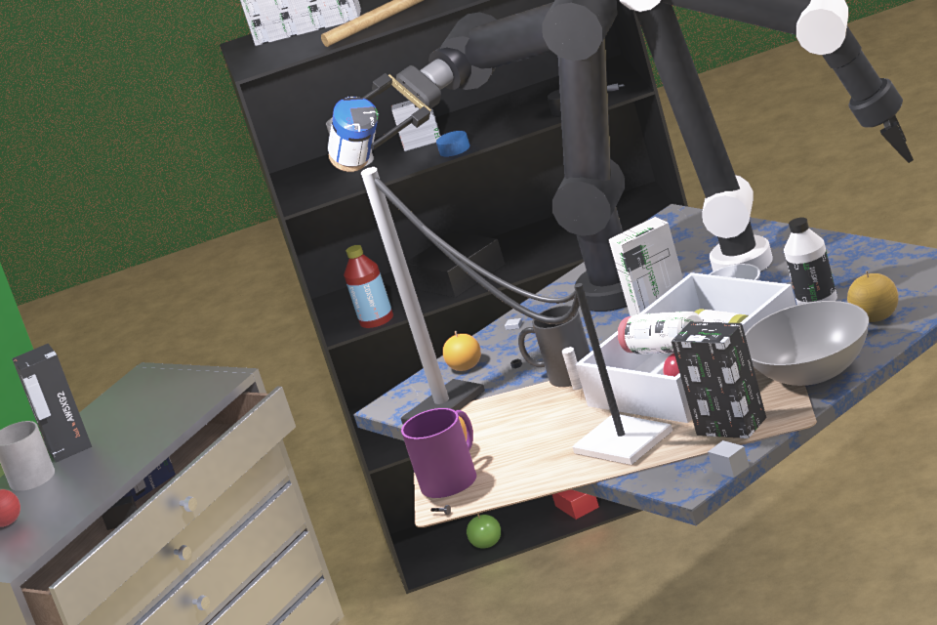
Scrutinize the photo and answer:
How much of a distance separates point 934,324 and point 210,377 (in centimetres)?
159.4

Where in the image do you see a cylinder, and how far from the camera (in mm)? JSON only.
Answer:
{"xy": [572, 367], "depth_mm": 4203}

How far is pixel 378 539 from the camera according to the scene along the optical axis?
5582mm

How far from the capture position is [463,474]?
13.189ft

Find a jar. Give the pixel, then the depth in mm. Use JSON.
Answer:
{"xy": [352, 133], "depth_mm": 4423}

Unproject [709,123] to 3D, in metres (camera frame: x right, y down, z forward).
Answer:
(0.388, -0.305, 4.333)

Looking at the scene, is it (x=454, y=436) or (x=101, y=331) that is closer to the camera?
(x=454, y=436)

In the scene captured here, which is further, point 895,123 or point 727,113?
point 727,113

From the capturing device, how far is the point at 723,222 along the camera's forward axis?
4383 mm

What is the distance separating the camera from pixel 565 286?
15.037ft

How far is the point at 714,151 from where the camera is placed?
4.35 metres

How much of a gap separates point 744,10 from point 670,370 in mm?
587

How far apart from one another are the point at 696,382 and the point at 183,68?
11.467ft

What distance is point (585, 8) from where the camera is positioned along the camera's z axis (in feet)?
13.80

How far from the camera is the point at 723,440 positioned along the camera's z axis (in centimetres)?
387.7

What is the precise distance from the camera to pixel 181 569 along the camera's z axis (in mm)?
4931

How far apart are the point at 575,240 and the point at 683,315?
1196 mm

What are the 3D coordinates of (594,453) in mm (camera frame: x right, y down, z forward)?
(188, 210, 3998)

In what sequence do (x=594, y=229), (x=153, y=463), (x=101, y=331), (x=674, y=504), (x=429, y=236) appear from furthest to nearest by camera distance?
1. (x=101, y=331)
2. (x=153, y=463)
3. (x=594, y=229)
4. (x=429, y=236)
5. (x=674, y=504)
